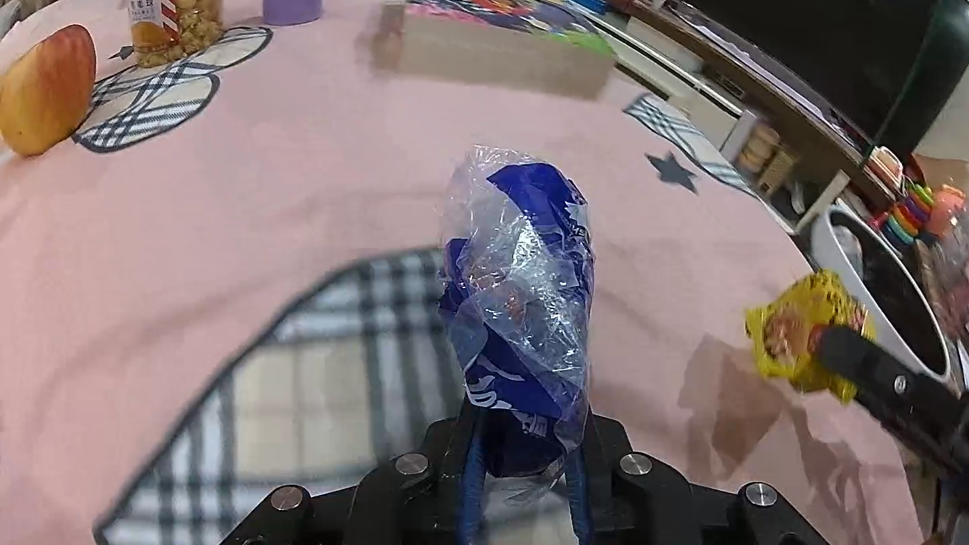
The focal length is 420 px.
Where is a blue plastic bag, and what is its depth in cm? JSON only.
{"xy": [516, 299], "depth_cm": 10.2}
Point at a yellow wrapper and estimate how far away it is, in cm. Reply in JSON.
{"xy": [783, 326], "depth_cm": 15.5}
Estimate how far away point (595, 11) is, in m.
1.40
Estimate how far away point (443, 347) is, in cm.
14.6
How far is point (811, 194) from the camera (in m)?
1.16
